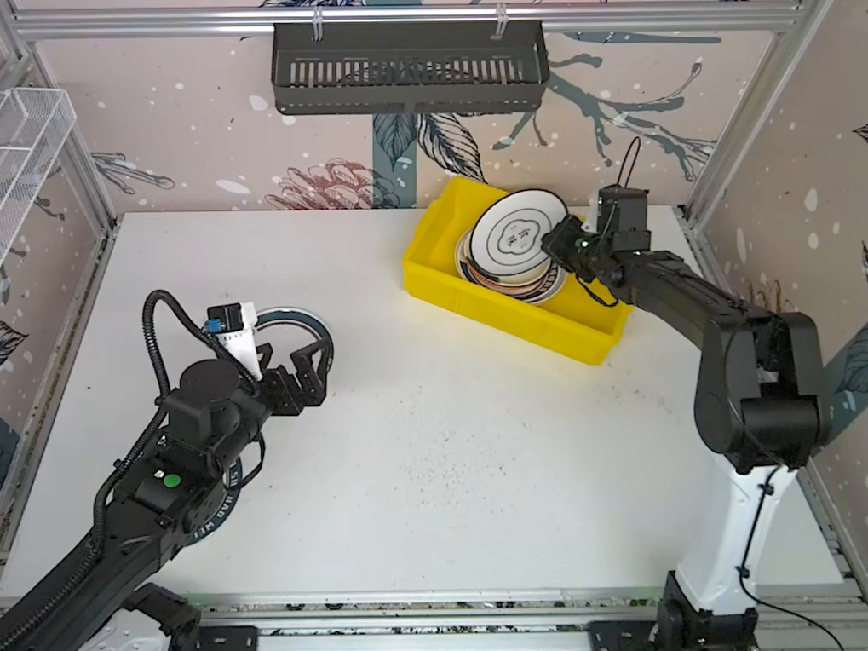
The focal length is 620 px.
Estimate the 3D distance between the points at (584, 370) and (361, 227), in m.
0.514
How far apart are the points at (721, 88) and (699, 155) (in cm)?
15.3
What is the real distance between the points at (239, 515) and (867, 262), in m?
0.918
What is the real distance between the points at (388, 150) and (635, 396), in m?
0.617
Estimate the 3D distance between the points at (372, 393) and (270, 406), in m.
0.315
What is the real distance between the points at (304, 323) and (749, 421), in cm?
68.8
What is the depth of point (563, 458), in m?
0.915
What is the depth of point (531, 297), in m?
1.054
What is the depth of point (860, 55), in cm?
99.0
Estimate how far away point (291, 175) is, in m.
1.237
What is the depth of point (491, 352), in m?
1.043
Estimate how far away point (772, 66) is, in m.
1.021
